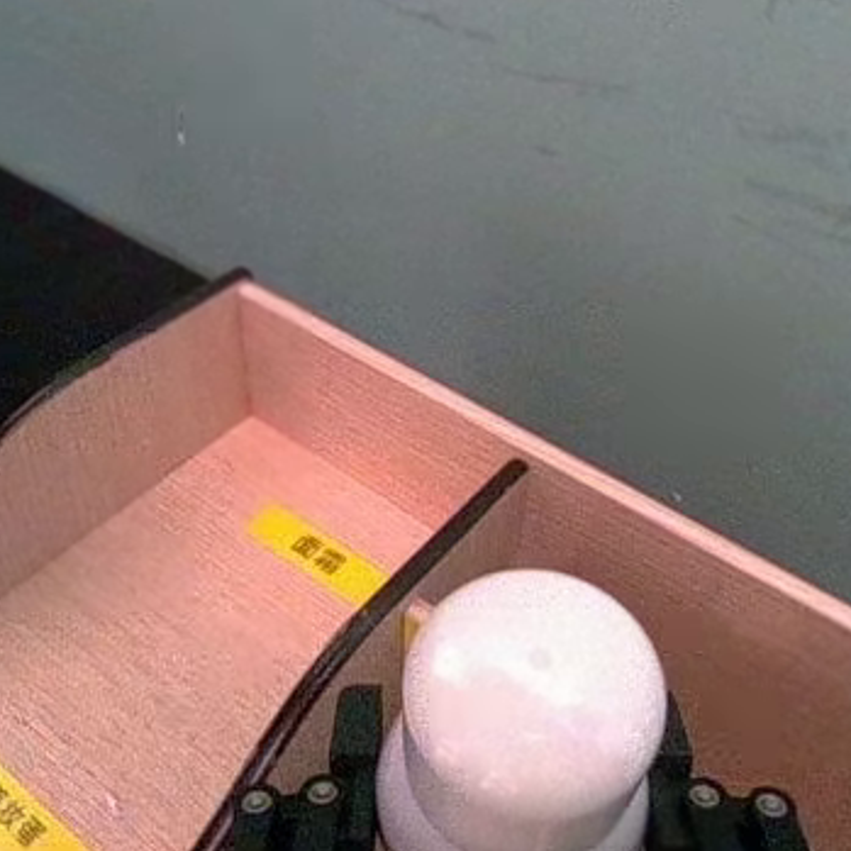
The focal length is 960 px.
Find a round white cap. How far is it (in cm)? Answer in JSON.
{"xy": [535, 696], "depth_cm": 11.7}
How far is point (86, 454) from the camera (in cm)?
27.0
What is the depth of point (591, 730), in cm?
11.6
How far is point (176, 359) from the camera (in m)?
0.282
